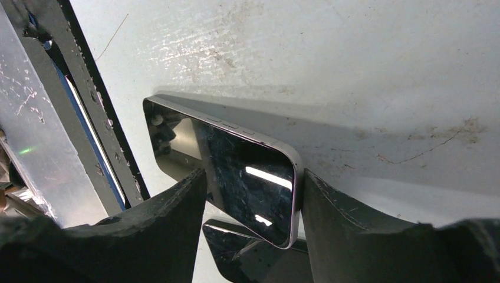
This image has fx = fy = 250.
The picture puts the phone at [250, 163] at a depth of 145 mm.
